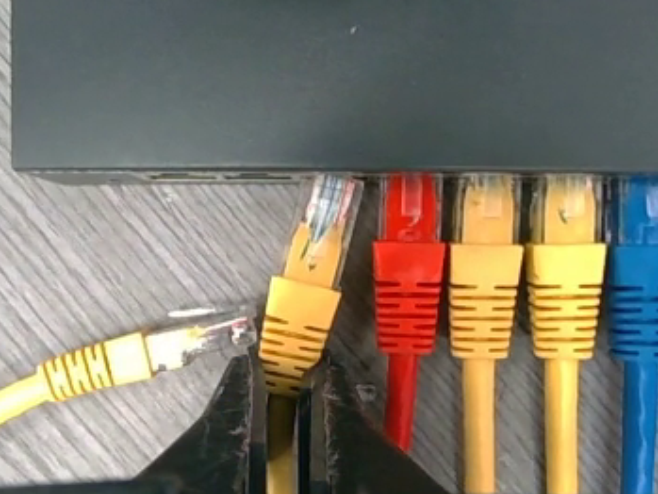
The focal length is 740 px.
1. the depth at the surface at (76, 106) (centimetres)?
12.9 centimeters
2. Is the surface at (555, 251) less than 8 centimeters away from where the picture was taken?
no
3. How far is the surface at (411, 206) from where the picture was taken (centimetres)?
13.7 centimeters
